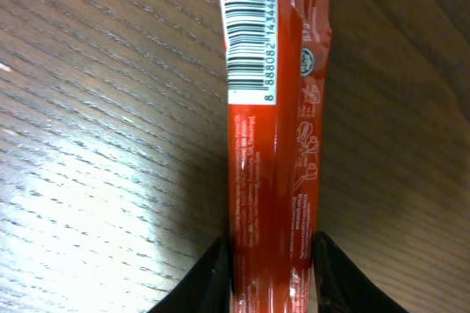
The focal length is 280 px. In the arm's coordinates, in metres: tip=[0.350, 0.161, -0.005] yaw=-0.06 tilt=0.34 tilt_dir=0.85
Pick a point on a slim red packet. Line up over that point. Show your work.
Slim red packet: pixel (263, 22)
Going straight down, the gripper lands at: (263, 258)
Offset right in the picture ≈ -0.002 m
Offset up in the picture ≈ 0.071 m
Picture right, in the arm's axes = (cos(yaw), sin(yaw)) = (cos(-0.06), sin(-0.06)) = (0.998, -0.060)
Picture up, in the arm's axes = (-sin(yaw), cos(yaw)) = (0.060, 0.998)
Move = offset right × picture right + offset up × picture up = -0.002 × (0.998, -0.060) + 0.071 × (0.060, 0.998) = (0.002, 0.071) m
Target = tip + move = (0.350, 0.161) + (0.002, 0.071) = (0.352, 0.232) m
Length of the move = √(0.002² + 0.071²) = 0.071 m
Lined up already (within 0.02 m)? 0.071 ≥ 0.02, so no
